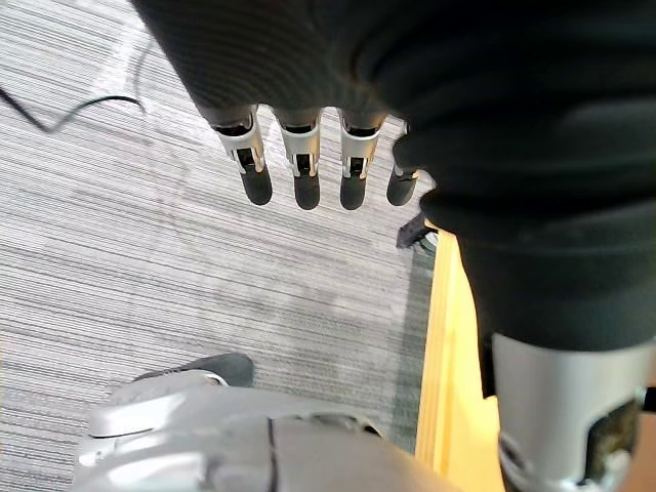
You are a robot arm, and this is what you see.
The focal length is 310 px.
Tell me how far into the scene the grey floor at (124, 257) sits, measured from the camera. Approx. 0.528 metres.
What's the distance from my viewpoint to the point at (83, 81)? Approx. 0.584 metres.
How far from the camera would you say the point at (386, 404) is? Approx. 0.582 metres.
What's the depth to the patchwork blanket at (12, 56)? No patchwork blanket in view.
